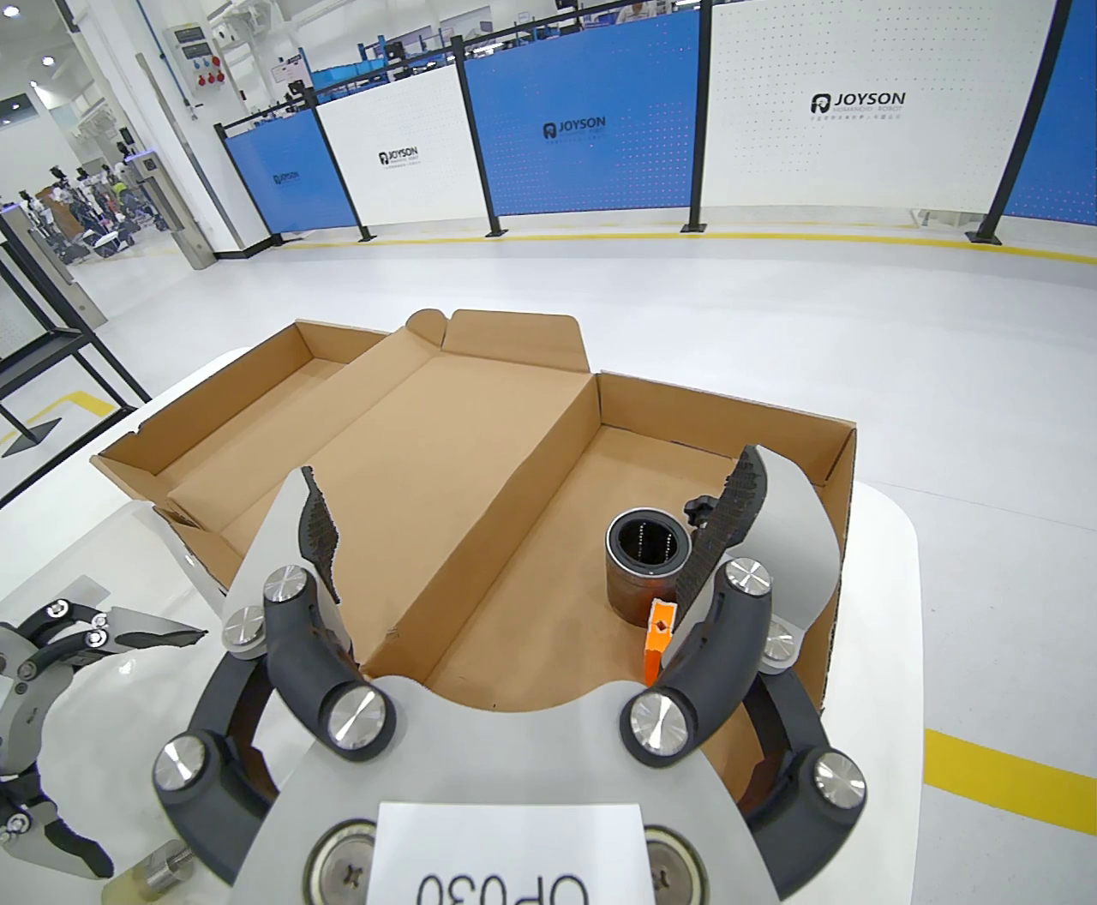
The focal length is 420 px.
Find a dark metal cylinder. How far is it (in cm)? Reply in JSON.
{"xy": [645, 542], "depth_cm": 27.4}
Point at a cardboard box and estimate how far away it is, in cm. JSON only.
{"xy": [470, 453], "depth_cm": 35.4}
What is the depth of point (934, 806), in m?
0.562
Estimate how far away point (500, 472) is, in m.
0.328
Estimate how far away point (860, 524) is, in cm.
32.0
